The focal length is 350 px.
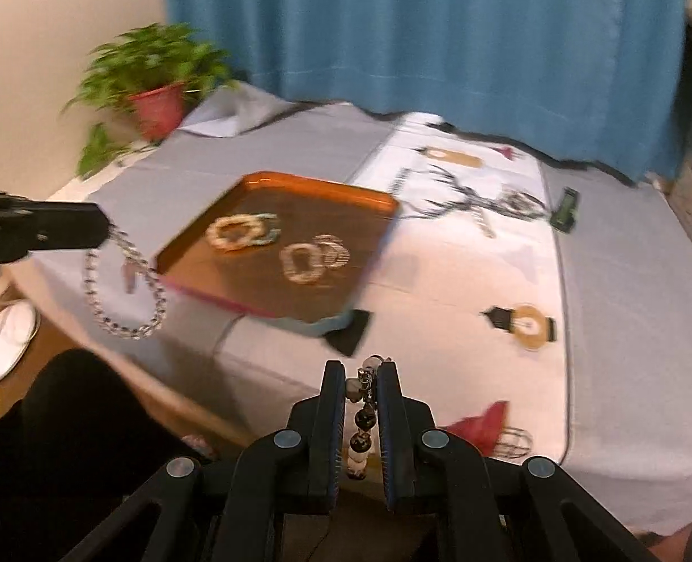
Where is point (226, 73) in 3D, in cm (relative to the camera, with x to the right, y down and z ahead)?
(-26.6, -45.3, 63.5)

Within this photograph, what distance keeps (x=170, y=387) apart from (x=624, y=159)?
0.899 metres

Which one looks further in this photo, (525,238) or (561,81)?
(561,81)

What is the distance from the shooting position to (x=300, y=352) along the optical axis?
1.007ft

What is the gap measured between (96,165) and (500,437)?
0.931 m

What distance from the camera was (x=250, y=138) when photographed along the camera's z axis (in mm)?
698

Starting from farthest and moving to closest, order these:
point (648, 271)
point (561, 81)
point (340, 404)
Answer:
1. point (561, 81)
2. point (648, 271)
3. point (340, 404)

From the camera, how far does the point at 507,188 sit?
1.738ft

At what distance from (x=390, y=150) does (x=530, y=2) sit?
1.413ft

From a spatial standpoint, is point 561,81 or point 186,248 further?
point 561,81

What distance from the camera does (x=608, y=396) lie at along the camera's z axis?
9.87 inches

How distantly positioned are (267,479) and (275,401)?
0.238m

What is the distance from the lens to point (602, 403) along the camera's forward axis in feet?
0.808

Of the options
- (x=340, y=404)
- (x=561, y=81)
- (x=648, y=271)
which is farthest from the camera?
(x=561, y=81)

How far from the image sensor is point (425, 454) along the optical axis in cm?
7.4

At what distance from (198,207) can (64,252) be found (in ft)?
0.816

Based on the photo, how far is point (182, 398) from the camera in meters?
0.299

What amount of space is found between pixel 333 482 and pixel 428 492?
0.86 inches

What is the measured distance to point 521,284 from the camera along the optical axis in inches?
14.31

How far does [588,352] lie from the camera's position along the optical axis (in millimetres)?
290

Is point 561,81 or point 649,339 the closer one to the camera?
point 649,339

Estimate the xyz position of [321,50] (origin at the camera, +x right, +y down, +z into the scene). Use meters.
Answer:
(-0.062, -0.549, 0.700)

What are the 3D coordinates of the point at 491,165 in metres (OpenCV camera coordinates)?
(0.273, -0.219, 0.595)
